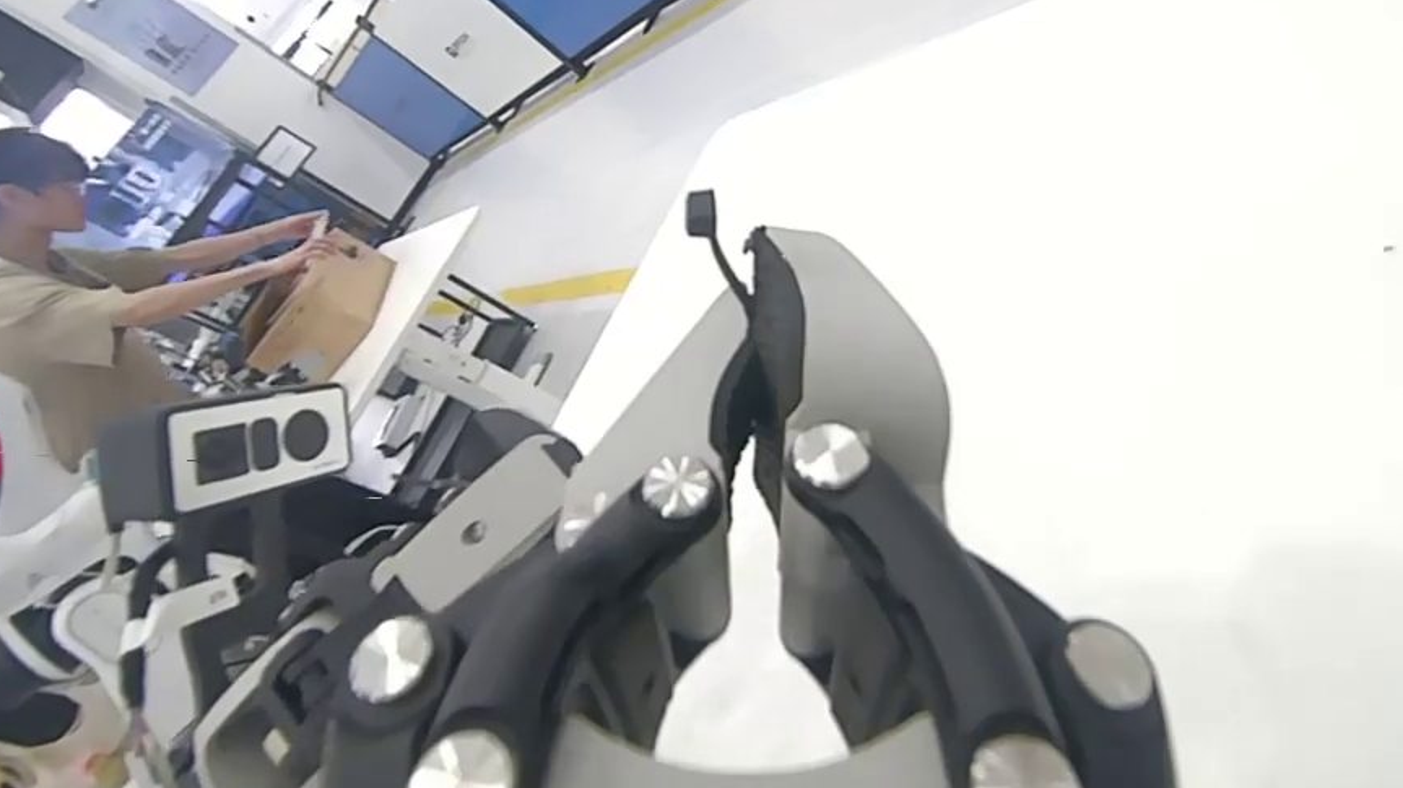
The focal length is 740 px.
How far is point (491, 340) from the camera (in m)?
2.463
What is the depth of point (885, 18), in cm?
198.0
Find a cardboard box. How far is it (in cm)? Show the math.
Location: (314, 317)
Endpoints: (273, 370), (362, 244)
Apparent size = √((362 − 273)² + (370 − 244)²) = 154 px
Physical size ≈ 33.3 cm
Distance from the camera = focal length × physical size ÷ apparent size = 740 × 33.3 ÷ 154 = 160.0 cm
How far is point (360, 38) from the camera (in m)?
4.404
